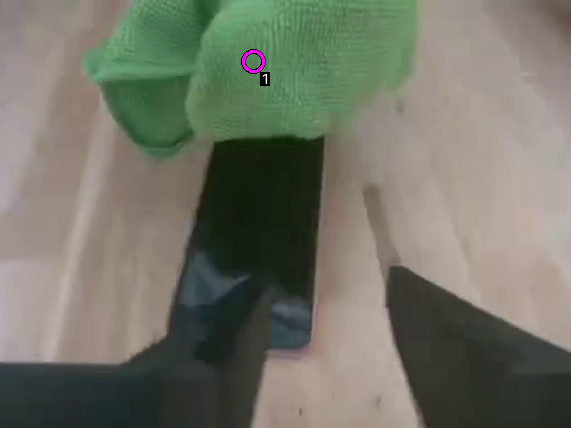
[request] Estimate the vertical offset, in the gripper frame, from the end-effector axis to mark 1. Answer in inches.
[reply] 2.3 inches up
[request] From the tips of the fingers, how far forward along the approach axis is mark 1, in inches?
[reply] 1.5 inches
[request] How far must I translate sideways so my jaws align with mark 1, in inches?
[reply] 0.9 inches left
